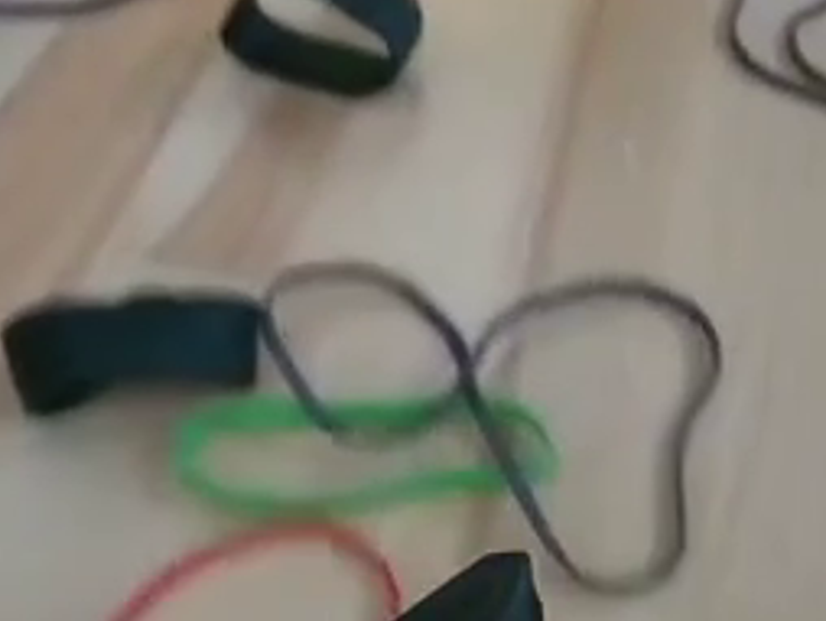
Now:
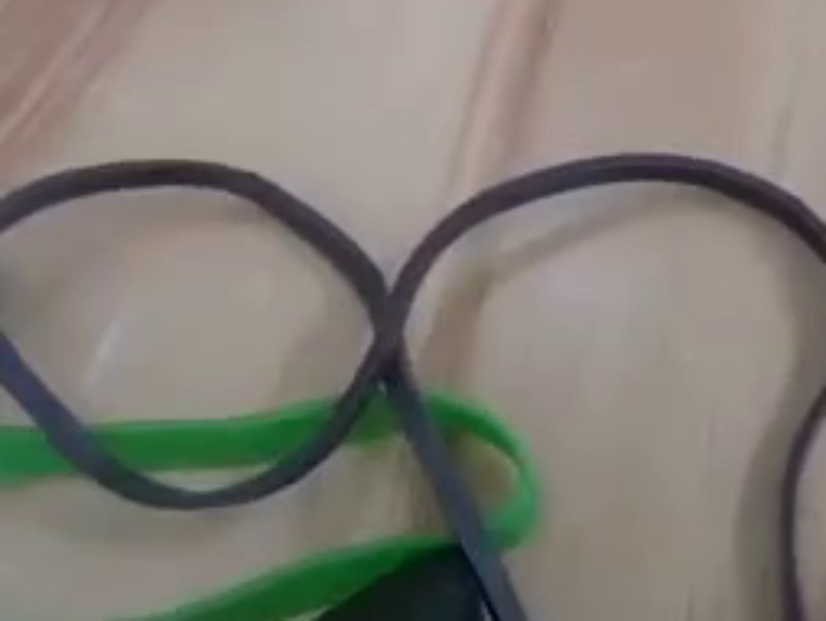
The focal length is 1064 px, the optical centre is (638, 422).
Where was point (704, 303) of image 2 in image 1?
[639, 348]
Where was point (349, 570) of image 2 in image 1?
[461, 473]
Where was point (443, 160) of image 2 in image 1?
[498, 269]
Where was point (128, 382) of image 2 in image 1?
[339, 380]
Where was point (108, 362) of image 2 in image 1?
[327, 370]
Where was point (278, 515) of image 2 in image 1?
[411, 453]
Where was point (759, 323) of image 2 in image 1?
[668, 359]
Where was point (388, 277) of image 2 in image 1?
[472, 331]
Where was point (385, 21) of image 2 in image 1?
[462, 189]
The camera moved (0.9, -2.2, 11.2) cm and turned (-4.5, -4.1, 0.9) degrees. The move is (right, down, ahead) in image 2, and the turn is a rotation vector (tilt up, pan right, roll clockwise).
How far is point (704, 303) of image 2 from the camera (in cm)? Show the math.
In image 1: (639, 348)
Lens distortion: small
Without the rotation = (639, 348) rotated by (4.5, 4.1, -0.9) degrees = (714, 262)
Parallax in y = 262 - 303 = -41 px
Pixels from centre = 262 - 422 = -160 px
Depth = (focal length · move down - pixels from centre · move ahead) / parallax = (1064 · (-2.2) - (-160) · 11.2) / (-41) = (-2340.8 - (-1792)) / (-41) = -548.8 / (-41) = 13.4 cm
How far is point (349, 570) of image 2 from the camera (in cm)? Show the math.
In image 1: (461, 473)
Lens distortion: small
Without the rotation = (461, 473) rotated by (4.5, 4.1, -0.9) degrees = (539, 391)
Parallax in x = 539 - 349 = 190 px
Pixels from centre = 539 - 638 = -99 px
Depth = (focal length · move right - pixels from centre · move ahead) / parallax = (1064 · 0.9 - (-99) · 11.2) / 190 = (957.6 - (-1108.8)) / 190 = 2066.4 / 190 = 10.9 cm
